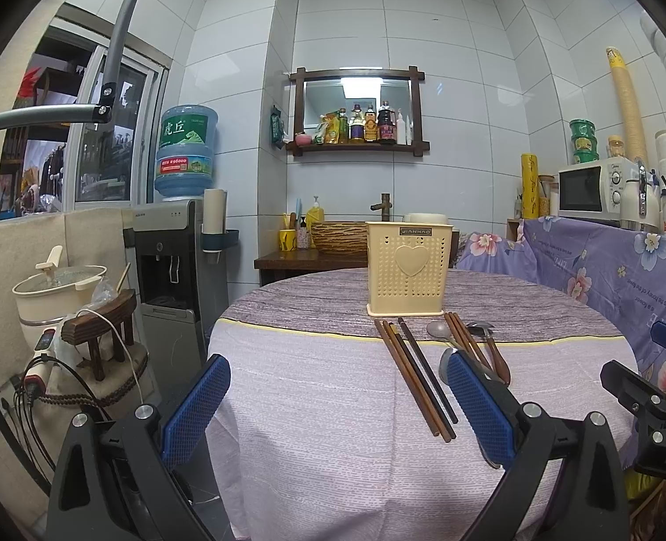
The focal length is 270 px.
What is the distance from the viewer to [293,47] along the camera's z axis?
50.27 inches

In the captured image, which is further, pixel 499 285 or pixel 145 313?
pixel 145 313

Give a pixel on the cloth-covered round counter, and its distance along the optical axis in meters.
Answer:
(316, 423), 0.198 meters

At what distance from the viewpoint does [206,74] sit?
99.6 centimetres

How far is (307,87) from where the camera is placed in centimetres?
133.6

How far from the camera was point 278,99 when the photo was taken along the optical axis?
1.182m

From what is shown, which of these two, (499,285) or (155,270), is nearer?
(499,285)

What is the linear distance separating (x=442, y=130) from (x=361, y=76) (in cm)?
55.3

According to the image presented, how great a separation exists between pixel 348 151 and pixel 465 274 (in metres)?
0.971

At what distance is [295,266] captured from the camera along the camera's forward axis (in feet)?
3.451

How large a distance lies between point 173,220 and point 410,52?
158.7 cm

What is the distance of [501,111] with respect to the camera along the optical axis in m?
1.191

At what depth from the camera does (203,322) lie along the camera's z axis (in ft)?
3.167

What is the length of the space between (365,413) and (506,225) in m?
1.540

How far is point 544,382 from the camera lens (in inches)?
8.21

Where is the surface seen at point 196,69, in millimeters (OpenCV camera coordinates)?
(-723, -1069, 995)

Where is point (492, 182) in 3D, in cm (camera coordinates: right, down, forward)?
(90.8, -51.2, 129.7)
